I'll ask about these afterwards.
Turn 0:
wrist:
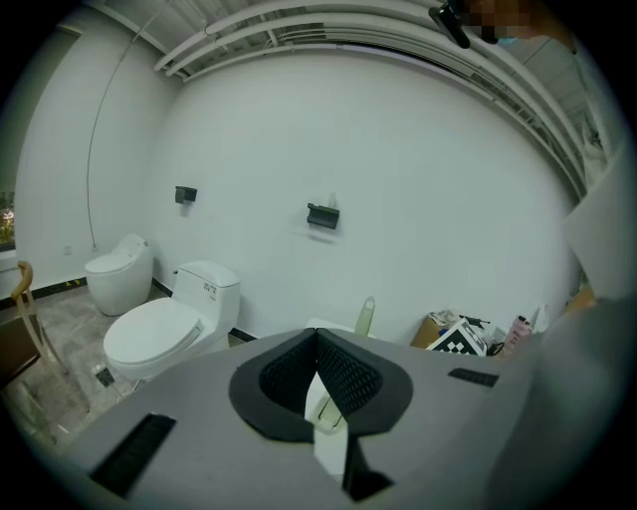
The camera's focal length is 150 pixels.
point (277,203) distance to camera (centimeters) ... 85.5
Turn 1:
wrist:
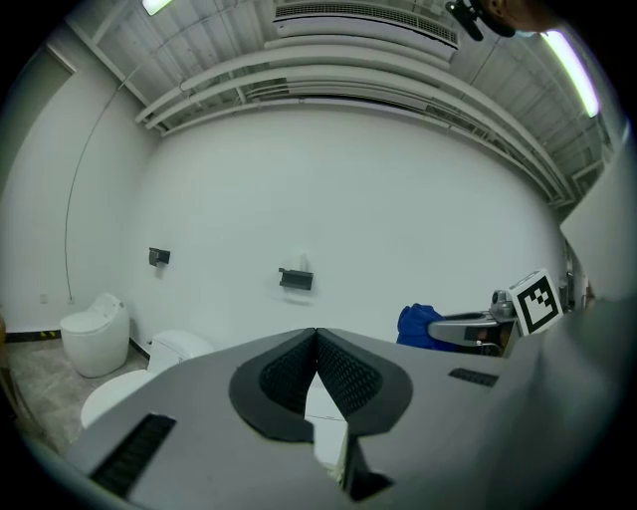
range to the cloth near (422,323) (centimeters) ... 18.7
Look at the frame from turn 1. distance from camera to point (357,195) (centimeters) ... 81.7
